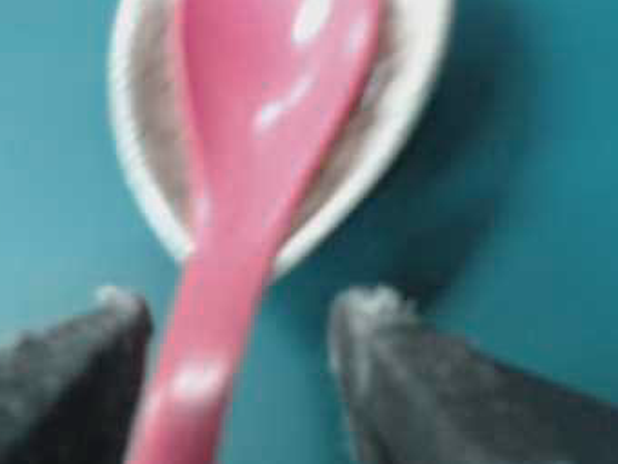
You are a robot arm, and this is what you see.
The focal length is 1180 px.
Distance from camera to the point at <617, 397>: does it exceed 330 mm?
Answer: no
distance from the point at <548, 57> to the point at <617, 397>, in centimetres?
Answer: 6.9 cm
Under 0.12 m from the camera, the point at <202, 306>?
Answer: no
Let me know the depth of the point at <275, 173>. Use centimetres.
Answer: 20.2 cm
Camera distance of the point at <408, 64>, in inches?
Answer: 8.2 in
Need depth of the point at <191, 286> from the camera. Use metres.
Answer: 0.190 m
